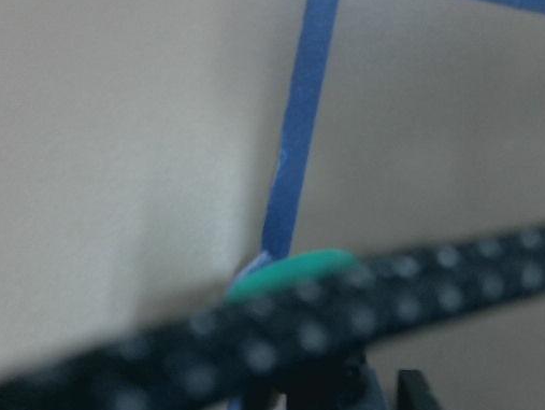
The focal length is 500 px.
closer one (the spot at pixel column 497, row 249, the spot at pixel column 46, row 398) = spot at pixel column 46, row 398
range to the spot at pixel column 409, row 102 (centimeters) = 16
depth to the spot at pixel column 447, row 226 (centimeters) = 16
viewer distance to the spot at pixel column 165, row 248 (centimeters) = 17
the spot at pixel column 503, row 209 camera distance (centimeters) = 16
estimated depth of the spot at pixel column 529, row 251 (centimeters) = 15
